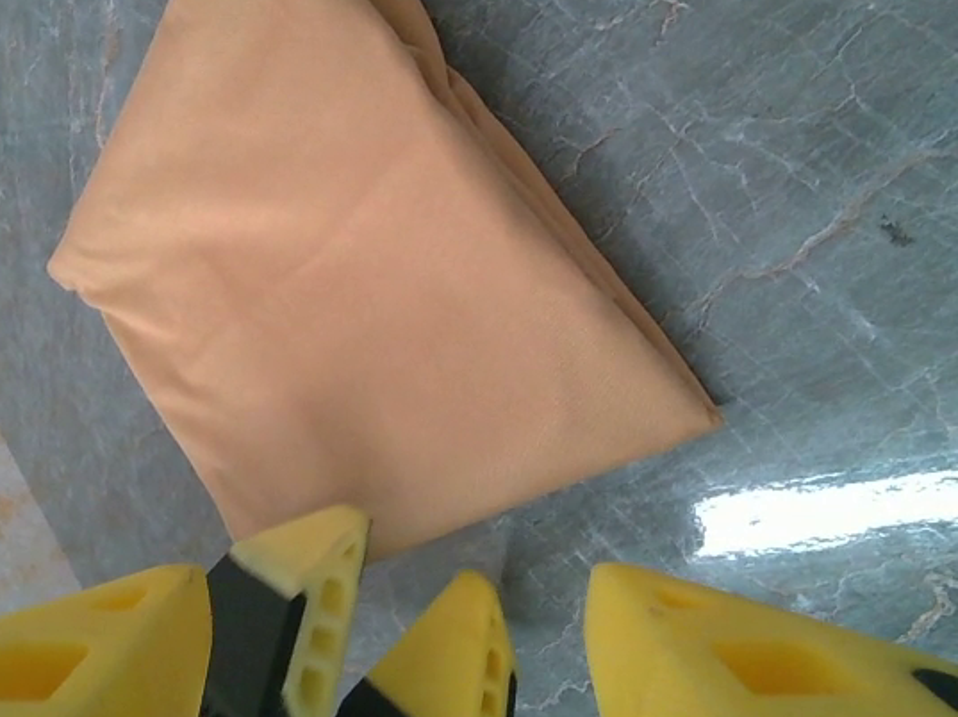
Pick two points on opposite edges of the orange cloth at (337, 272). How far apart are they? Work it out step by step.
Real size: about 20.3 cm
Edge pixels: (164, 17), (499, 511)
Size in pixels = sqrt((499 - 164)^2 + (511 - 17)^2) = 597 px
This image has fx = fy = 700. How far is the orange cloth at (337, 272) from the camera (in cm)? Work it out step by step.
Distance = focal length * real size / size in pixels = 700 * 20.3 / 597 = 23.8 cm
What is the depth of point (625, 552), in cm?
23.3
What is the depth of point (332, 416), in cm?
26.5
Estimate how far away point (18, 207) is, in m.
0.471
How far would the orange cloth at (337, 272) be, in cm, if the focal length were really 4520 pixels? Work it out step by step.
Distance = focal length * real size / size in pixels = 4520 * 20.3 / 597 = 153.7 cm
